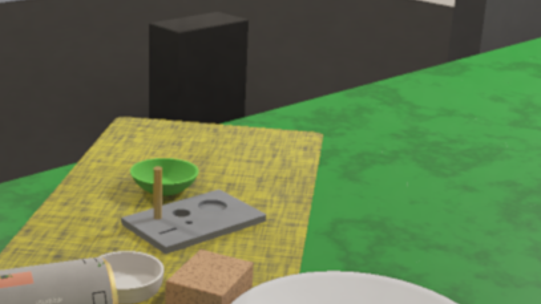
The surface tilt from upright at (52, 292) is 47°.
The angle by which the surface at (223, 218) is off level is 2°.
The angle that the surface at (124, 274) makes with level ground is 2°.
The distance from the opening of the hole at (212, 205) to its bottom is 0.2 inches.
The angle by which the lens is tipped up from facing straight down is 69°.
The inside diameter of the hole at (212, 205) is 1.3 inches.
